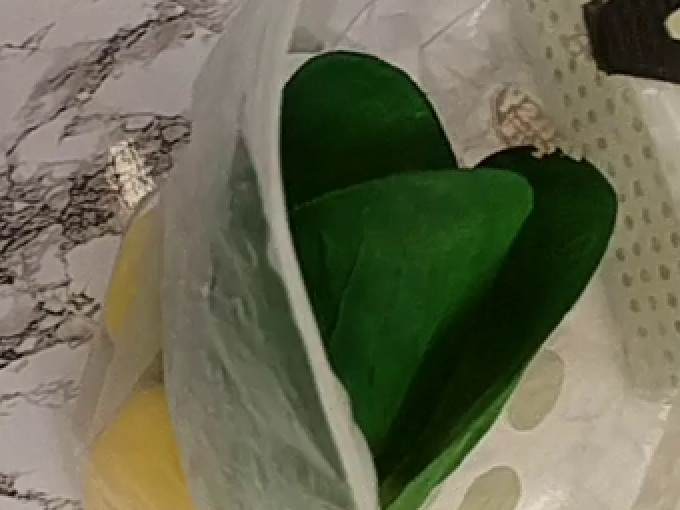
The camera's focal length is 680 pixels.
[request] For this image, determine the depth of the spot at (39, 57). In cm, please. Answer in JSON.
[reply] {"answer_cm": 29.9}
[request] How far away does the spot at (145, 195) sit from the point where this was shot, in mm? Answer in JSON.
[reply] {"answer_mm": 304}
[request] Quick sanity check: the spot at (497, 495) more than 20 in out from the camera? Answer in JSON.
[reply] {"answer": false}
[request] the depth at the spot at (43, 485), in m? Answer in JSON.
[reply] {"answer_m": 0.269}
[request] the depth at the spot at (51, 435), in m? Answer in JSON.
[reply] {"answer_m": 0.274}
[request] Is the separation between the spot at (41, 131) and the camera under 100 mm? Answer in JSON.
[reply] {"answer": false}
